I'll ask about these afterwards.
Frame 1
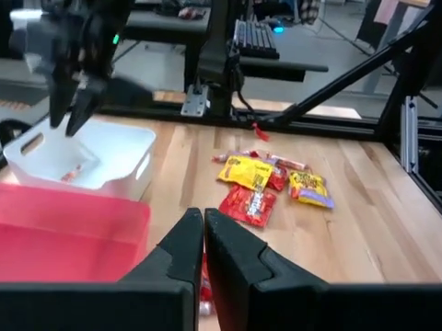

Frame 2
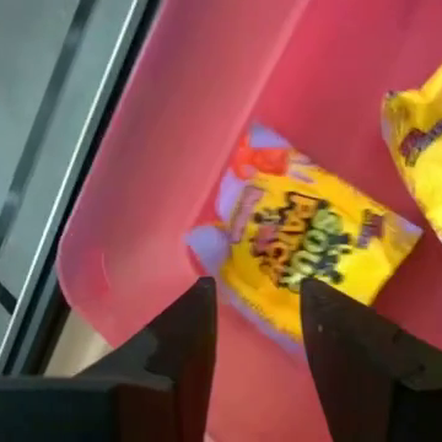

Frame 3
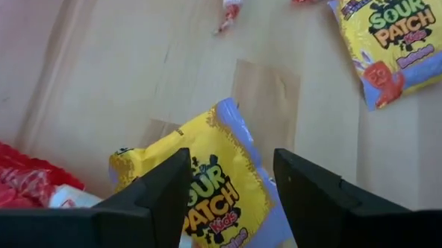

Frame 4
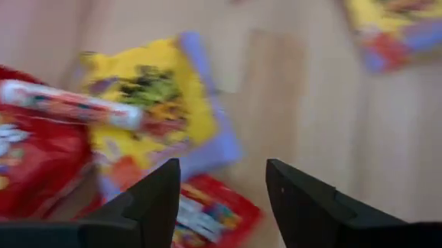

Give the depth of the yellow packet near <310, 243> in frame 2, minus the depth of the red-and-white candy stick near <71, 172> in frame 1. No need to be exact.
-35 centimetres.
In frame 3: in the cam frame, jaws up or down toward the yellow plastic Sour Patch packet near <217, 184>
Down.
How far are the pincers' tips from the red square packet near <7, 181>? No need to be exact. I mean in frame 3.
About 9 centimetres.
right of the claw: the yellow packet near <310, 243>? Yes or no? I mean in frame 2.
Yes.
